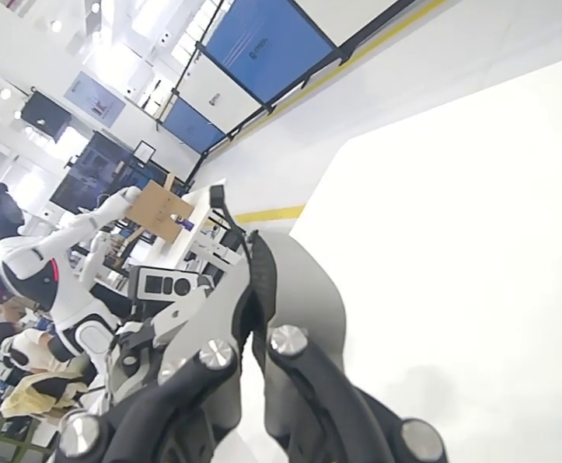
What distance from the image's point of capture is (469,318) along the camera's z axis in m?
0.340

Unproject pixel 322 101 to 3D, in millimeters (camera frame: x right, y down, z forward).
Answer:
(330, -1004, 2897)

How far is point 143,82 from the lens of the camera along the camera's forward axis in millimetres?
6204

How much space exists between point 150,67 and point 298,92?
3.768m

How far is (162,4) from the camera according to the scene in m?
6.033

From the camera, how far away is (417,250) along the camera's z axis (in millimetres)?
440

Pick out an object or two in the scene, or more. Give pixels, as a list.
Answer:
- black zip tie (217, 196)

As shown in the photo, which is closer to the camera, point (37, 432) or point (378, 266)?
point (378, 266)

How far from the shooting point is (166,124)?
5.056 metres

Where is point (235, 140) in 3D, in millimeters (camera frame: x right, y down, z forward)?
(-559, -1105, 4493)

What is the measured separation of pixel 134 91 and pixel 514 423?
6.974 m

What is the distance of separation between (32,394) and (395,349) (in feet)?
9.762

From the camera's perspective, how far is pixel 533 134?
0.408 m

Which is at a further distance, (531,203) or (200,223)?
(200,223)

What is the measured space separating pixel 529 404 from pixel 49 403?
10.191 ft

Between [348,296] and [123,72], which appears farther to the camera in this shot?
[123,72]

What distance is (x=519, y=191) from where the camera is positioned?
14.99 inches

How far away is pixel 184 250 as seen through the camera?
1518mm
